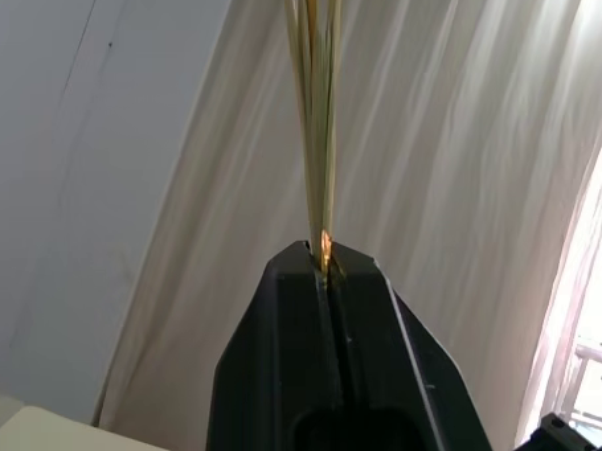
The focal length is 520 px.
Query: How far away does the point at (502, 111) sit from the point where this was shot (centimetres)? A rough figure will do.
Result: 135 centimetres.
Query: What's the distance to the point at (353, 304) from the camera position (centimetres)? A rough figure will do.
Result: 7 centimetres.
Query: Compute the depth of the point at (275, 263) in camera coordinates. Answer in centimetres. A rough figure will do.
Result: 8 centimetres.
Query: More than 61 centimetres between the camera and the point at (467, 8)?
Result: Yes.
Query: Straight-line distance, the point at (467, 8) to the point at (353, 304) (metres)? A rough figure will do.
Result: 1.44 metres.
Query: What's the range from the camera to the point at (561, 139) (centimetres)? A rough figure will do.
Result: 138 centimetres.
